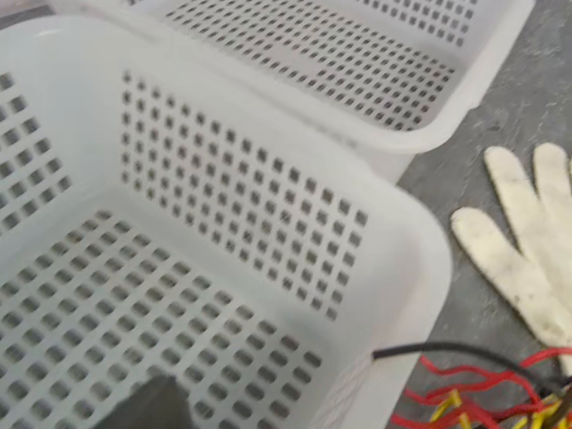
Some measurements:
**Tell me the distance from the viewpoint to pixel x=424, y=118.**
41.3 cm, roughly.

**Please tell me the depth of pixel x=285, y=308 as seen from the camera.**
Approximately 32.3 cm.

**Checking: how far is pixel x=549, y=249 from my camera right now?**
It's about 33.8 cm away.

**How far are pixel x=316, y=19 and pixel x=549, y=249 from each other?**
That's roughly 30.1 cm.

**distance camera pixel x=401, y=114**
It's roughly 41.6 cm from the lens.

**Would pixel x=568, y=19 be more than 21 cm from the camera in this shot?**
yes

